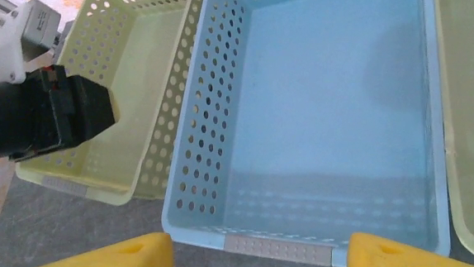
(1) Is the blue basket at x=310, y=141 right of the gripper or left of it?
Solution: Right
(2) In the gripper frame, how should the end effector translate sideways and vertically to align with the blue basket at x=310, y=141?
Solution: 4.9 centimetres to the right; 8.0 centimetres down
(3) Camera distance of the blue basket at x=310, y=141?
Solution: 31.8 centimetres
